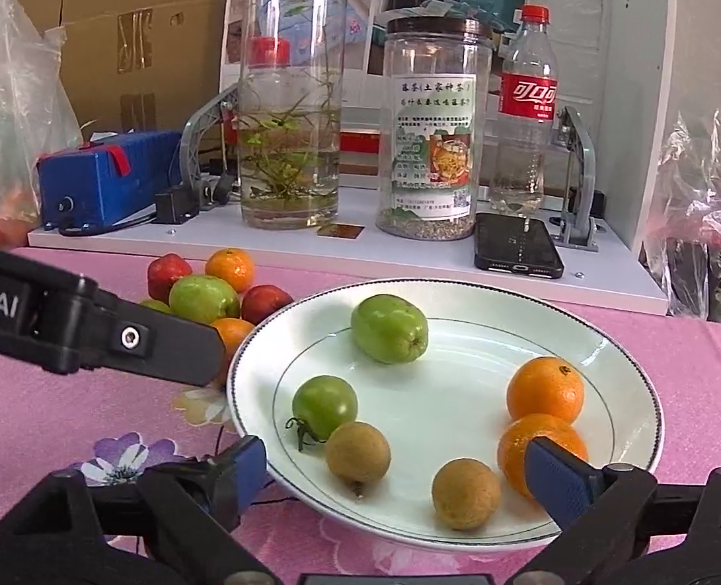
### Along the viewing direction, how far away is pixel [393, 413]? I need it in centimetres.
23.3 centimetres

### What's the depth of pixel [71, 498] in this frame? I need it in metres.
0.071 metres

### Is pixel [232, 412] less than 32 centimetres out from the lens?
Yes

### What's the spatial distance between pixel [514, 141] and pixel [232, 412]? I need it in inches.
16.8 inches

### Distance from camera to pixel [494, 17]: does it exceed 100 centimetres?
No

